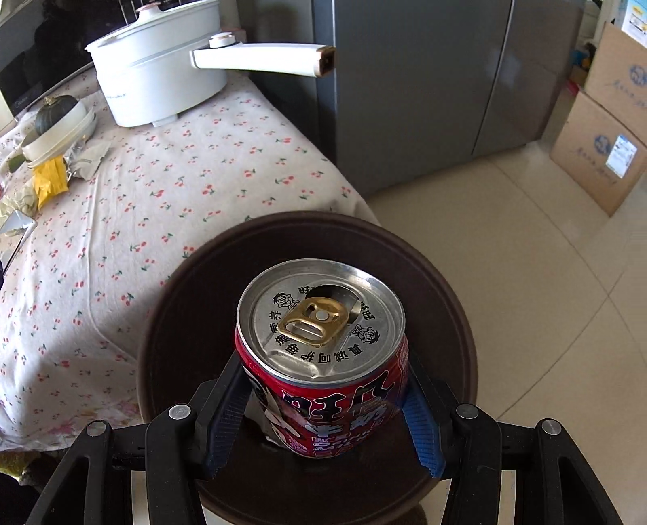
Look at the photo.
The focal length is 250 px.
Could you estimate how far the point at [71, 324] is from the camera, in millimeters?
about 187 mm
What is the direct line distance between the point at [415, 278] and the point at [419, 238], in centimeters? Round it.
about 40 cm
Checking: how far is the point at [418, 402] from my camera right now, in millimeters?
about 79 mm
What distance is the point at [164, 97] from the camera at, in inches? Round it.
about 13 in
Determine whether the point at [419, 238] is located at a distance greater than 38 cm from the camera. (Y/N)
Y
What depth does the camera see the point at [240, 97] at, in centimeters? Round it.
about 40 cm
